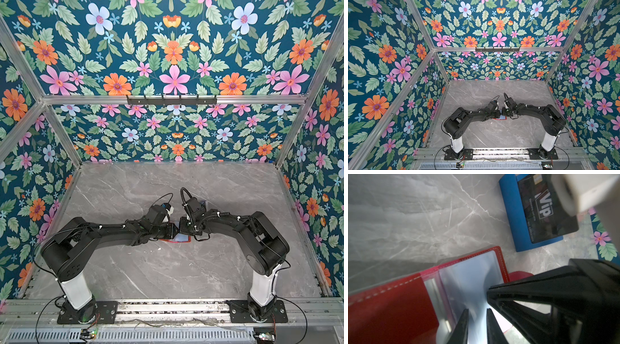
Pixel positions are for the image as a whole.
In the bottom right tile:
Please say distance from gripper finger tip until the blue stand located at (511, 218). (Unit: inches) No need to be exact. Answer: 5 in
